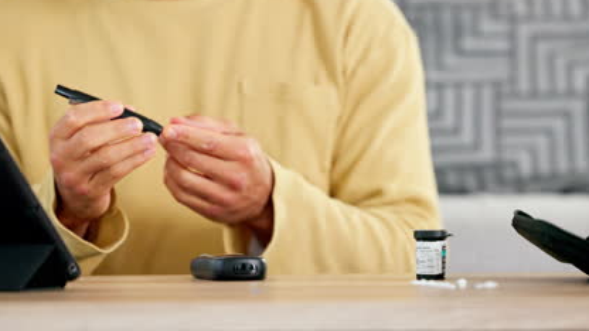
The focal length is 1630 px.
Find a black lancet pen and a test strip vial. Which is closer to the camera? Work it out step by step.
Black lancet pen: at (126, 113), depth ≈ 175.8 cm
Test strip vial: at (431, 253), depth ≈ 146.6 cm
Compare the depths: 146.6 < 175.8
Answer: test strip vial
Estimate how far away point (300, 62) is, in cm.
225.2
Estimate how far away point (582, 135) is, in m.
2.597
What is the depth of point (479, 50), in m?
2.629
